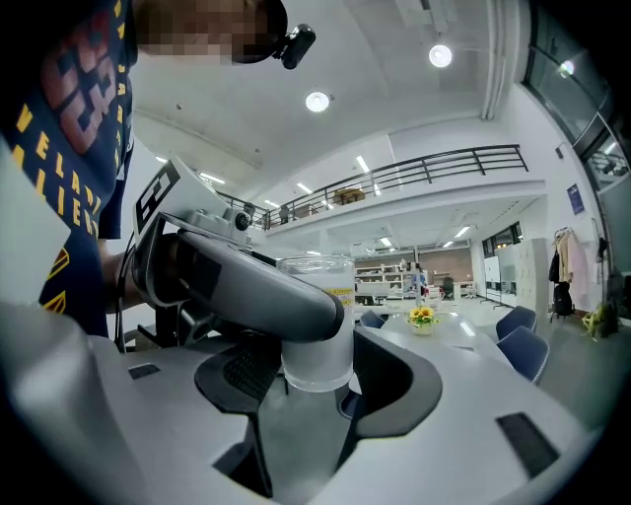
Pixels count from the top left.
### farther from camera: the spot at pixel (428, 276) than the spot at pixel (374, 324)?
Options: Yes | No
Yes

### Tell me which of the spot at pixel (451, 282) and the spot at pixel (375, 181) is more distant from the lens.
Options: the spot at pixel (375, 181) | the spot at pixel (451, 282)
the spot at pixel (451, 282)

### Looking at this photo, what's the depth of the spot at pixel (284, 128)?
Options: 7 ft | 4 ft | 13 ft
13 ft

